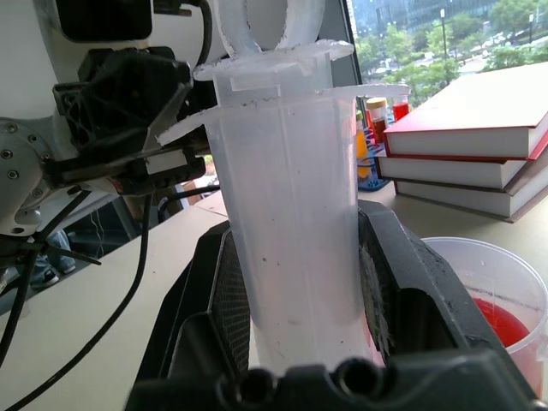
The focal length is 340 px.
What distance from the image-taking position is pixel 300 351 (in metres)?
0.09

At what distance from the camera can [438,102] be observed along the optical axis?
480mm

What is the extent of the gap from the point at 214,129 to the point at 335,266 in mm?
41

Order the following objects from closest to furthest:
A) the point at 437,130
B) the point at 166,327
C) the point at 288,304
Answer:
the point at 166,327, the point at 288,304, the point at 437,130

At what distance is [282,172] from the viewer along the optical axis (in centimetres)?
7.1

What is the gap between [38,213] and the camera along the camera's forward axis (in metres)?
0.21

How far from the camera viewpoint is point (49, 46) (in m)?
0.14

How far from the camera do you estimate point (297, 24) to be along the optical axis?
7.0 centimetres

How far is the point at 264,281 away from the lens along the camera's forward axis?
0.08 m

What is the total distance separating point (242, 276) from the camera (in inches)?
3.46

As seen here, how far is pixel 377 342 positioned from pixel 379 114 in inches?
22.25

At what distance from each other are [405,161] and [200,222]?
36.1cm

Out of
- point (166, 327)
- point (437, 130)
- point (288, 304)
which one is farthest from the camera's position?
point (437, 130)

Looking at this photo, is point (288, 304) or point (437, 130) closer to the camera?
point (288, 304)

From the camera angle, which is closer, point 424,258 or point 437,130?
point 424,258

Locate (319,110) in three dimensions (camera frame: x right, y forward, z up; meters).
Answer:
(0.010, 0.067, 0.019)

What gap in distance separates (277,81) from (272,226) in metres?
0.03

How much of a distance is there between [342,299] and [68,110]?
5.03 inches

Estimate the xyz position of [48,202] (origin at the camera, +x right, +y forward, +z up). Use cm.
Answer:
(-14.2, 21.5, 0.2)

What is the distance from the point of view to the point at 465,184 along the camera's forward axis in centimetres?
38.8

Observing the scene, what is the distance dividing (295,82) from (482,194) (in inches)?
15.58

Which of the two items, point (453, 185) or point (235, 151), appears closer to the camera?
point (235, 151)

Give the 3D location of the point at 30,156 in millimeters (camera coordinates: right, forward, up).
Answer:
(-133, 186, 27)
